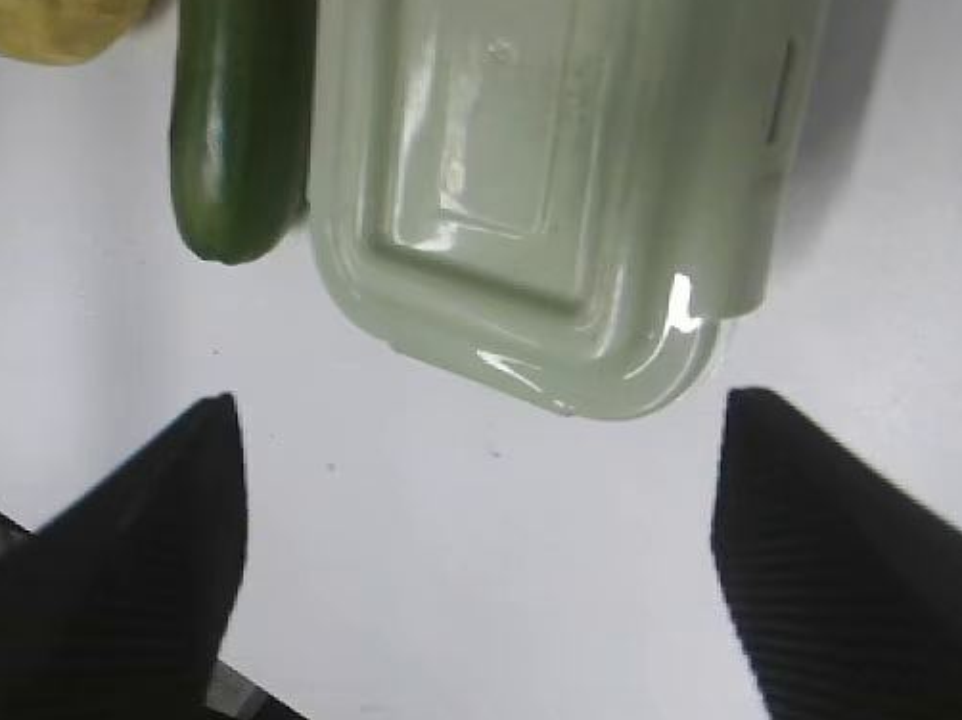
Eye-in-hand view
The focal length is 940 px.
<question>Could you estimate how far the lid at x=570, y=22 is from the camera?
1. 3.9 inches
2. 6.8 inches</question>
<answer>2. 6.8 inches</answer>
<question>How far must the fingertips go to be at the cucumber?
1. 3.2 inches
2. 6.5 inches</question>
<answer>2. 6.5 inches</answer>
<question>In this camera frame, is the lid at x=570, y=22 above or below where the gripper is pointing, i.e. should it move up or down?
1. down
2. up</question>
<answer>2. up</answer>
<question>How far is the lid at x=570, y=22 laterally from where the fingertips are?</question>
<answer>right by 0.7 inches</answer>
